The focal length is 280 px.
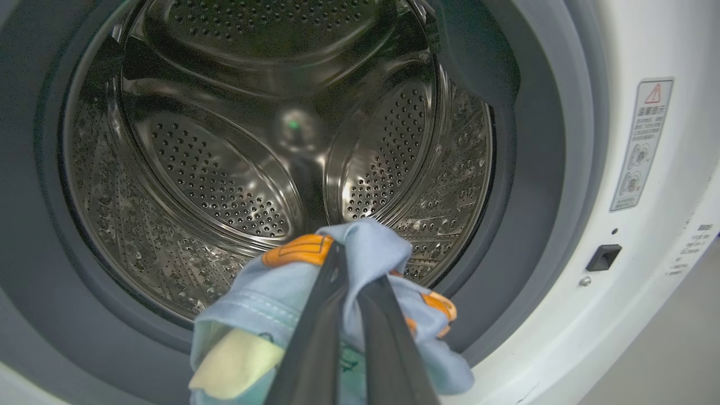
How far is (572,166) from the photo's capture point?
0.14 metres

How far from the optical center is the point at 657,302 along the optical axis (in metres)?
0.18

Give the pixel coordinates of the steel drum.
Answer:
(214, 185)

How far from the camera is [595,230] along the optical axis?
0.475ft

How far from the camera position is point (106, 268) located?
178 millimetres

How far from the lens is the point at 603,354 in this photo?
20.1 centimetres

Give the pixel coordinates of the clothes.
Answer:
(253,315)

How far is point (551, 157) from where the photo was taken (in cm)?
15.1

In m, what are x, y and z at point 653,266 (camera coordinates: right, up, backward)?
(0.200, -0.048, -0.172)

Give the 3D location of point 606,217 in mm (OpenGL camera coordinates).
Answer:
(134, -12, -142)

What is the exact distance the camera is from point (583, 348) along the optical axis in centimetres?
20.2

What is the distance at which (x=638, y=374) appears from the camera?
8.24 inches
